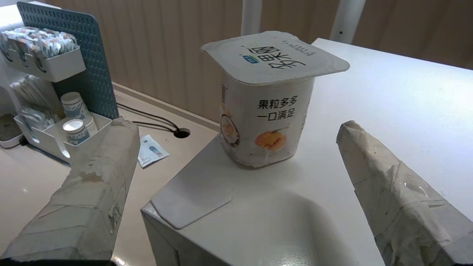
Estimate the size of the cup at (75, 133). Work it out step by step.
Actual size ~ 7.0 cm
Edges: (69, 120), (80, 142)
Size in the image = sqrt((80 - 69)**2 + (142 - 120)**2) = 25 px
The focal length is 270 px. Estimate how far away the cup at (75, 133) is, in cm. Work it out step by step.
Distance = focal length * actual size / size in the image = 270 * 7.0 / 25 = 75.6 cm
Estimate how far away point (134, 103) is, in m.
1.076
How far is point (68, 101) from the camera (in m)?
0.763
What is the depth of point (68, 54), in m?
0.679
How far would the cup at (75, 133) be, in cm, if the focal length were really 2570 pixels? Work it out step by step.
Distance = focal length * actual size / size in the image = 2570 * 7.0 / 25 = 719.6 cm
